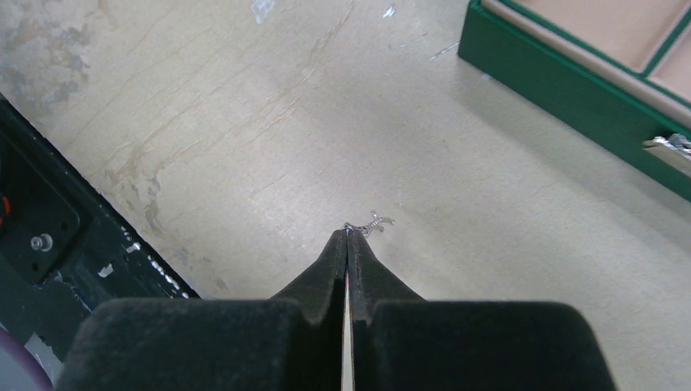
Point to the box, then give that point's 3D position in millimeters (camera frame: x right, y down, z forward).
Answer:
(563, 88), at (102, -50, 165)

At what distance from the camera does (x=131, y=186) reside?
0.26m

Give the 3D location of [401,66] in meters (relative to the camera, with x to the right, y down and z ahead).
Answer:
(0.034, -0.079, 0.218)

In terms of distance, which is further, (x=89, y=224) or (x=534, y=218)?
(x=89, y=224)

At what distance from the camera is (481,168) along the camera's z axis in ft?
0.68

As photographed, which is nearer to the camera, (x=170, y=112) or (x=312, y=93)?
(x=312, y=93)

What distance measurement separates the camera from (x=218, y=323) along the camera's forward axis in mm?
33

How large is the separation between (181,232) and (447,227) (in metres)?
0.18

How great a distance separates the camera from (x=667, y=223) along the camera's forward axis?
18.6 centimetres

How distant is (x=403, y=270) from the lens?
0.22 metres

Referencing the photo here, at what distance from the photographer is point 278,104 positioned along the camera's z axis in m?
0.24

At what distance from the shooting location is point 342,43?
0.23 metres

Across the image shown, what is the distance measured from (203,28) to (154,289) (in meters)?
0.19

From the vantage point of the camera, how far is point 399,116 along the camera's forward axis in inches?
8.59

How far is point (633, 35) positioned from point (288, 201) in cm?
19.5

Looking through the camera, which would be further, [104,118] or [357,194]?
[104,118]

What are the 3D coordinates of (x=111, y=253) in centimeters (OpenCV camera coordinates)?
(-17.1, 4.3, 26.1)

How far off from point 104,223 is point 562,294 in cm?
30.9
